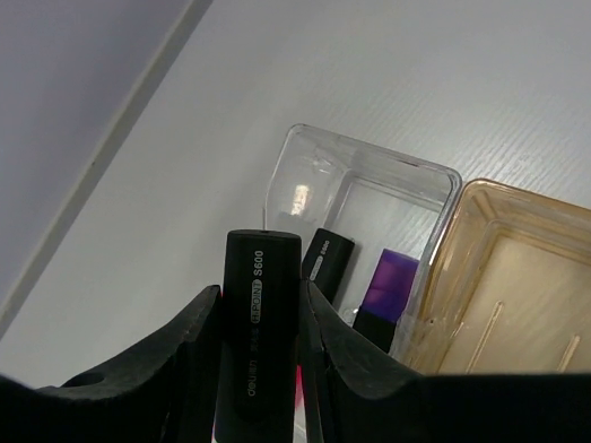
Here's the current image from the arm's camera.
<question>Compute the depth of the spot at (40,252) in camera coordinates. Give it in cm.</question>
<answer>About 40.7 centimetres</answer>
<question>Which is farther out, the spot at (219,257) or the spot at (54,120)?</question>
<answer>The spot at (54,120)</answer>
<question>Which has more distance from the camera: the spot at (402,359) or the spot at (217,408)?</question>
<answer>The spot at (402,359)</answer>
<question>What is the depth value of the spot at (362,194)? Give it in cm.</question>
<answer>About 25.5 centimetres</answer>
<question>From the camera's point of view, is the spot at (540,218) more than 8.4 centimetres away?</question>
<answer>Yes</answer>
